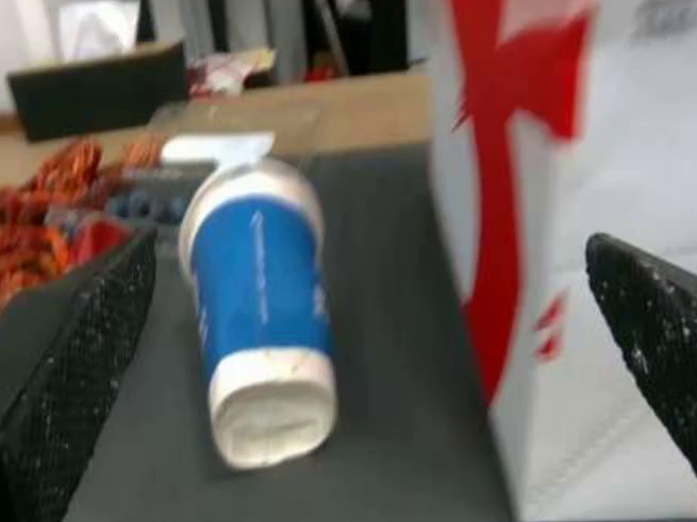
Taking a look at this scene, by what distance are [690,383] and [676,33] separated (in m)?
0.095

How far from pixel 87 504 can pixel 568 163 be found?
0.251 meters

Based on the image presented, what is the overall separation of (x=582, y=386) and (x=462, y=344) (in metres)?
0.124

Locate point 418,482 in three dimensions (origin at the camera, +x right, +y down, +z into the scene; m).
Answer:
(0.032, 0.078, 0.248)

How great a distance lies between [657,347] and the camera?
97 mm

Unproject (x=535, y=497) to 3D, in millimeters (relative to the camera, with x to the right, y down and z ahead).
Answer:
(75, 71, 214)

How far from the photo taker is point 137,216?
446 millimetres

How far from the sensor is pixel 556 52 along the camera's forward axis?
0.152 metres

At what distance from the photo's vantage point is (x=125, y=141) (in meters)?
0.658

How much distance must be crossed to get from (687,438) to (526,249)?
0.324 ft

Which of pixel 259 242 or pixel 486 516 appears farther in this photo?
pixel 259 242

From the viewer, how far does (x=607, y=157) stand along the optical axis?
0.160 meters

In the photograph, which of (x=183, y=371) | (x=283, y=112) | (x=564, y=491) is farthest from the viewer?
(x=283, y=112)

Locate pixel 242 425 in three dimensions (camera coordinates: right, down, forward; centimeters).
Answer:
(-5.2, 5.9, 24.7)

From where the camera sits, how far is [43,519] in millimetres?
75

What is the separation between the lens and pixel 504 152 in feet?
0.636

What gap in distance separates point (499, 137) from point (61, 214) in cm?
36.8

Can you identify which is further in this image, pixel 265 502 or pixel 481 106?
pixel 265 502

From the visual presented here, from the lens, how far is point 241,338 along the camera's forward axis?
244 millimetres

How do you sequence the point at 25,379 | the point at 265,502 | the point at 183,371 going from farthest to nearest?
the point at 183,371, the point at 265,502, the point at 25,379

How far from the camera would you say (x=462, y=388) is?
288 millimetres

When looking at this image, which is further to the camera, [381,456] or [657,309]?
[381,456]

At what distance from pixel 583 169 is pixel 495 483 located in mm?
127
